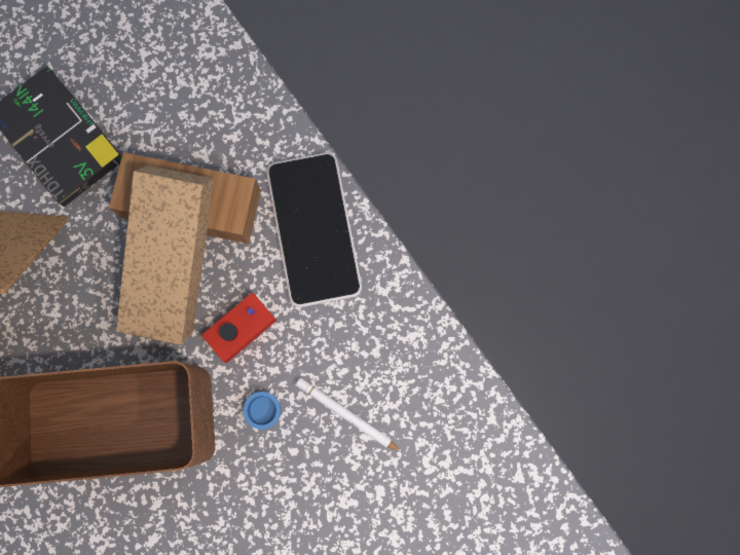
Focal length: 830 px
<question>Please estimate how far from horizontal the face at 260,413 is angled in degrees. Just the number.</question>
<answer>0</answer>
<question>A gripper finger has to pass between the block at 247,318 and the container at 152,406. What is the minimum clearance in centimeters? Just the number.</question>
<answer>1.9</answer>
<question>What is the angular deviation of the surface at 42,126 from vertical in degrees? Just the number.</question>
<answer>90</answer>
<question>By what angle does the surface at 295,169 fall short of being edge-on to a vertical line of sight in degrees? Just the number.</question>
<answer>90</answer>
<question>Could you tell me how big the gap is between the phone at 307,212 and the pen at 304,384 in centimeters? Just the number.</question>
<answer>6.7</answer>
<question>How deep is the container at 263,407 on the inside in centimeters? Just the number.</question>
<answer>1.4</answer>
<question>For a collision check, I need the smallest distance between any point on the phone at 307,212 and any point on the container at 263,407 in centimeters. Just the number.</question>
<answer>8.5</answer>
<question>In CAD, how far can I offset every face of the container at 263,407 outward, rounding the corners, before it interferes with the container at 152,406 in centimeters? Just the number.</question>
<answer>3.1</answer>
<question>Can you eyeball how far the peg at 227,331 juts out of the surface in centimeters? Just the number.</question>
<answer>0.6</answer>
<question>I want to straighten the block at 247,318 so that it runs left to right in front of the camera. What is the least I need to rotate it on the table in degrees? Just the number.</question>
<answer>41</answer>
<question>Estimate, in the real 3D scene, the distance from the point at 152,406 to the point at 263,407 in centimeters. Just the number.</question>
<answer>10.4</answer>
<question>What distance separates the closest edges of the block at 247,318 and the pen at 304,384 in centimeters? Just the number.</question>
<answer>5.6</answer>
